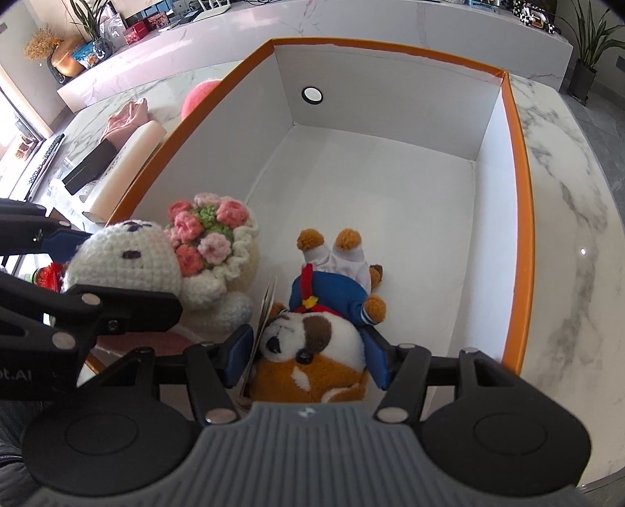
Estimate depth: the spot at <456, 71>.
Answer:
~18.8 centimetres
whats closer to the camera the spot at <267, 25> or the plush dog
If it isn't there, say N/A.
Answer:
The plush dog
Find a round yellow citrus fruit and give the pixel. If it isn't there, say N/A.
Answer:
N/A
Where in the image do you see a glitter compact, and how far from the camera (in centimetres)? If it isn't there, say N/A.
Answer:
N/A
